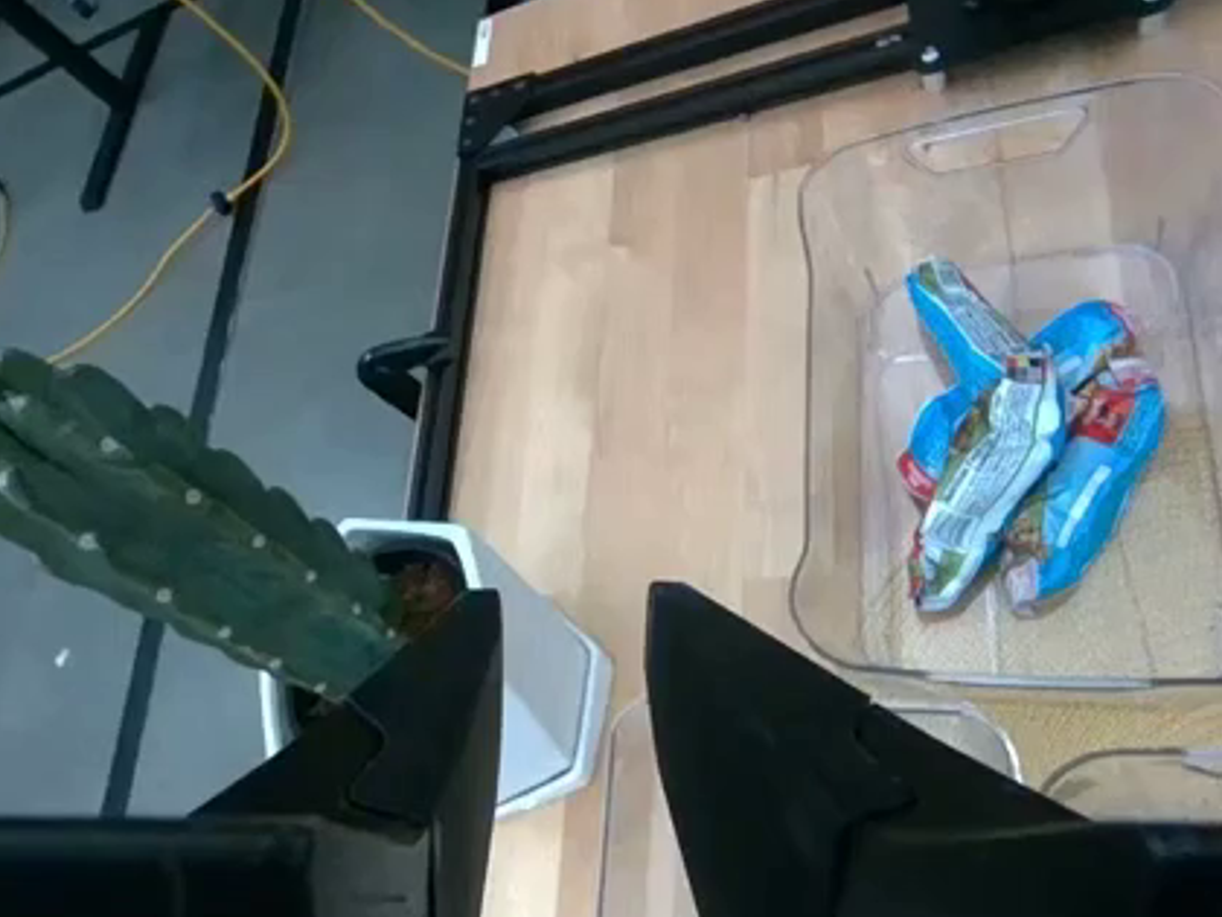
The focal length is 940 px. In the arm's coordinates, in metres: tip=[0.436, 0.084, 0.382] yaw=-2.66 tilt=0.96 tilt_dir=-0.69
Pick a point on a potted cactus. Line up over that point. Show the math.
Potted cactus: pixel (85, 473)
Where the gripper would land: (962, 891)
Gap right in the picture ≈ -0.186 m
Gap up in the picture ≈ 0.101 m
Picture right, in the arm's axes = (cos(yaw), sin(yaw)) = (cos(-2.66), sin(-2.66)) = (-0.886, -0.463)
Picture up, in the arm's axes = (-sin(yaw), cos(yaw)) = (0.463, -0.886)
Move = gap right × picture right + gap up × picture up = -0.186 × (-0.886, -0.463) + 0.101 × (0.463, -0.886) = (0.212, -0.003) m
Goal = tip + move = (0.436, 0.084) + (0.212, -0.003) = (0.648, 0.081) m
Length of the move = √(0.212² + (-0.003)²) = 0.212 m
Lined up before moving (within 0.02 m)? 0.212 ≥ 0.02, so no
